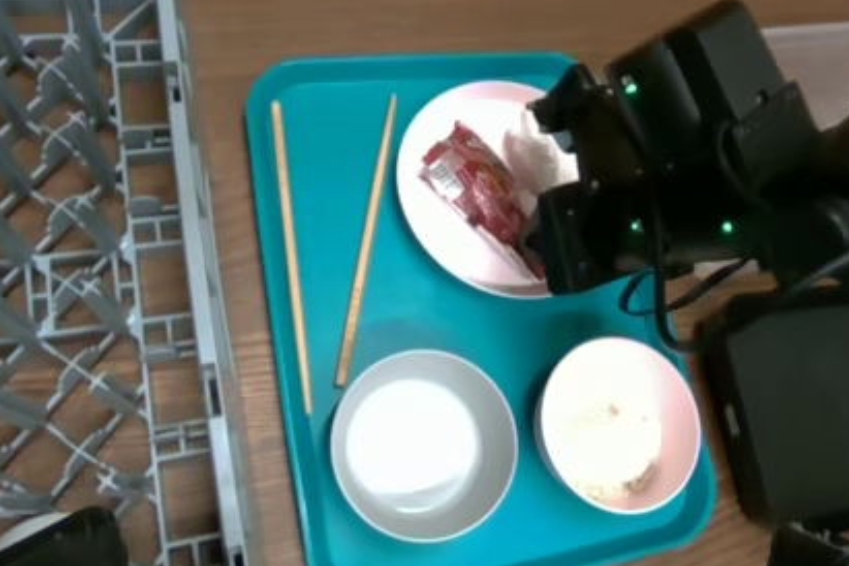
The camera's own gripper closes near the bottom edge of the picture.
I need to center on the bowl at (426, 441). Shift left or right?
left

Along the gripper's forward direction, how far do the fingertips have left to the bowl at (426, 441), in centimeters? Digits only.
30.7

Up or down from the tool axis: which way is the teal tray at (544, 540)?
down

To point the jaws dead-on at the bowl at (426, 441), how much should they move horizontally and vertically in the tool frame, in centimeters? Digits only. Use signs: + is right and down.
(-1.5, 21.5)

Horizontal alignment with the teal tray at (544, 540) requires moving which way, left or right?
right

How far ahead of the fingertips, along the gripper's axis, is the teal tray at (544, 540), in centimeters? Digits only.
28.1

